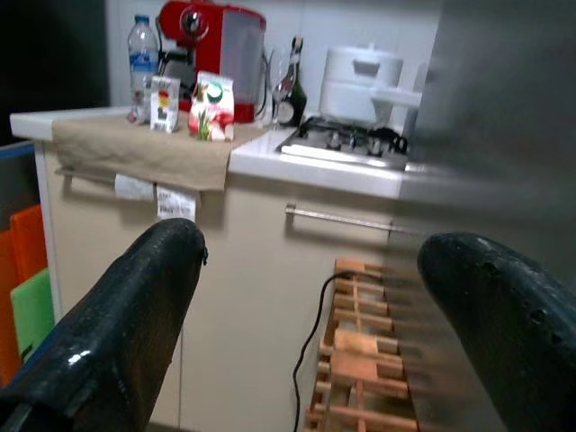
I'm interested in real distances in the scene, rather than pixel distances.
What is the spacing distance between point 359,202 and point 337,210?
0.130 ft

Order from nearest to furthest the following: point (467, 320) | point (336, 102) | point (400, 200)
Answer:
1. point (467, 320)
2. point (400, 200)
3. point (336, 102)

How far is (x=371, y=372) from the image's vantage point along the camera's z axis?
40.3 cm

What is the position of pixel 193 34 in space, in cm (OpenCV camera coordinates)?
(-22.1, -41.6, 86.6)

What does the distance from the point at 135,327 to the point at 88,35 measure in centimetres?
117.3

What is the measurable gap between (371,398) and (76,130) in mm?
624

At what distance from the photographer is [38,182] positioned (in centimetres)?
75.2

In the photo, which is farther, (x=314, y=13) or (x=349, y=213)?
(x=314, y=13)

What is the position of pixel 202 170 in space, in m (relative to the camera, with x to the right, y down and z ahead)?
(-0.141, -0.064, 0.604)

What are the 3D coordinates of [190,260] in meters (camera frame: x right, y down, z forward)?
(-0.024, 0.013, 0.090)

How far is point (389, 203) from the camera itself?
23.80 inches

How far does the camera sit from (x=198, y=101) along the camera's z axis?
2.140 feet

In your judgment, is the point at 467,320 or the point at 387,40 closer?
the point at 467,320

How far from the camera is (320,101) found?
0.91 m

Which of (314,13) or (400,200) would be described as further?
(314,13)

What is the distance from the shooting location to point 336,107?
34.16 inches

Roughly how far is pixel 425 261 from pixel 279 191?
0.53m

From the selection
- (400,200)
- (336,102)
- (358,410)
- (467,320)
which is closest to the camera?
(467,320)

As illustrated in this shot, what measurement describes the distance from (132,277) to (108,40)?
124.5 cm

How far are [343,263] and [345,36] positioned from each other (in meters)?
0.69

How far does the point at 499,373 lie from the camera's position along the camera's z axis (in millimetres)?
72

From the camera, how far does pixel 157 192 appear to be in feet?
2.07

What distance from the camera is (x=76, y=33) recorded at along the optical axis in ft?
3.09
